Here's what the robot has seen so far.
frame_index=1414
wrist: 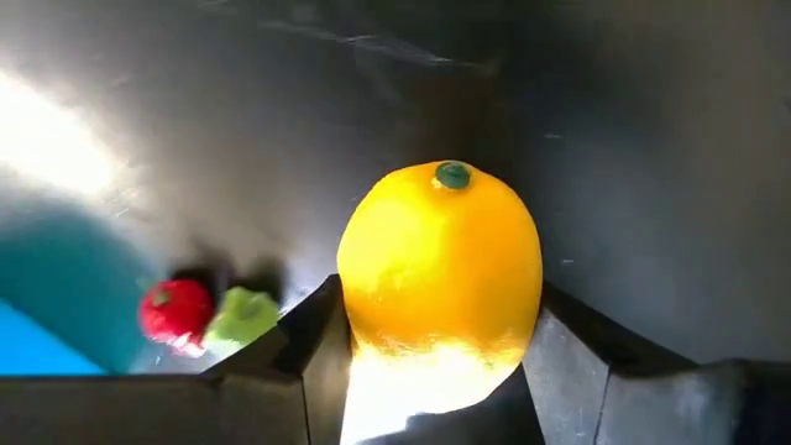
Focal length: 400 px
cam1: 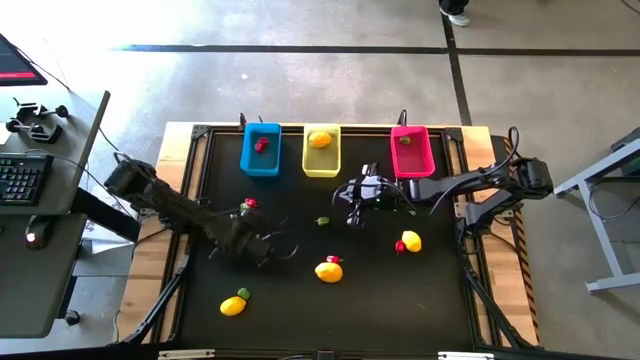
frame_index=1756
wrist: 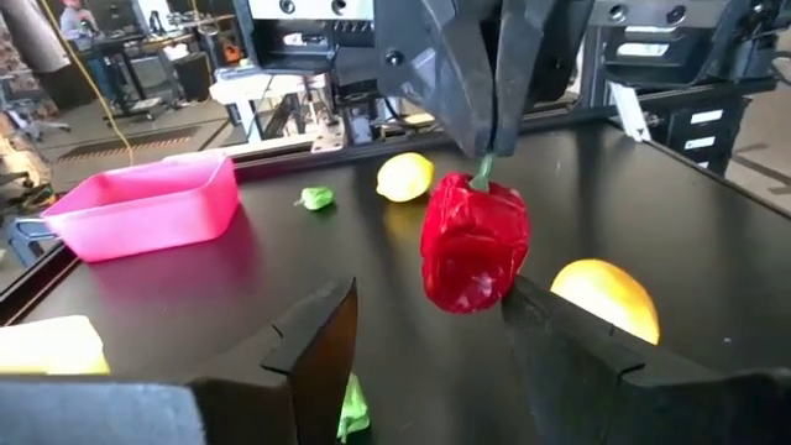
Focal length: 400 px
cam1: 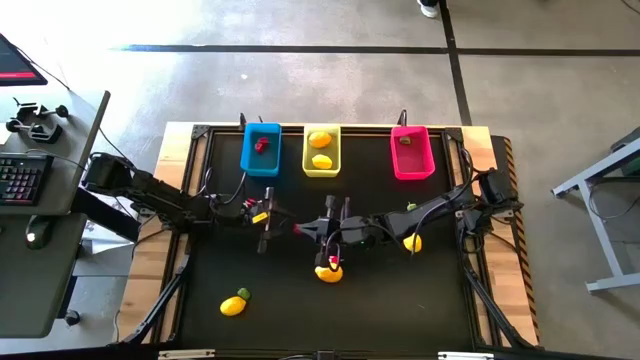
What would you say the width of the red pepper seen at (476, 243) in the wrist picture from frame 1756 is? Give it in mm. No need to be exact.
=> 26
